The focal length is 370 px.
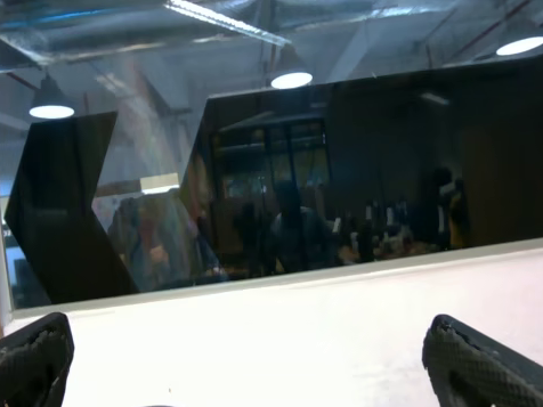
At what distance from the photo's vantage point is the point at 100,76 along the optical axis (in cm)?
83.7

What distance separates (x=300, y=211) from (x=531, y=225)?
0.536 metres

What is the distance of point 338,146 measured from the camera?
0.870 metres

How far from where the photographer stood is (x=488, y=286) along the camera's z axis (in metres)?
0.845

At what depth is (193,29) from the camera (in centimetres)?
85.6

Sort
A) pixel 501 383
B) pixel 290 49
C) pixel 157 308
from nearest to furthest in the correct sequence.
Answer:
pixel 501 383, pixel 157 308, pixel 290 49

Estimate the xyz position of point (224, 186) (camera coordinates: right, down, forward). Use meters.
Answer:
(-0.111, -0.040, 0.854)

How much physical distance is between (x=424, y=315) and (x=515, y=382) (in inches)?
33.46

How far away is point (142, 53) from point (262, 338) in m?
0.709

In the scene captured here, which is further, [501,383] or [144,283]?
[144,283]

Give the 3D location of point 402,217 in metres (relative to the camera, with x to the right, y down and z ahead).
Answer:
(0.300, 0.032, 0.878)

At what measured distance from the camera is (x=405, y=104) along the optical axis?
879 mm

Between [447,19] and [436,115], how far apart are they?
22.6 cm

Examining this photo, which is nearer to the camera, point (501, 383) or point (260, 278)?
point (501, 383)

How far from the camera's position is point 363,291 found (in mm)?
828

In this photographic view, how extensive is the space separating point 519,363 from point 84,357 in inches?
35.87

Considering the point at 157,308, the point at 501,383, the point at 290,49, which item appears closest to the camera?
the point at 501,383

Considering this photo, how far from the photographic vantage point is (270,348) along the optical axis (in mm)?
814

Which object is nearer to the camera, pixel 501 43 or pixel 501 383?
pixel 501 383

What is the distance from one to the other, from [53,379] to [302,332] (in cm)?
77.8

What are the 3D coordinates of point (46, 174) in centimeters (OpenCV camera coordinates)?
(-52.5, -6.7, 82.5)

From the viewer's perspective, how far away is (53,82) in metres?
0.827

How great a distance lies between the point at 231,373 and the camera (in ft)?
2.650
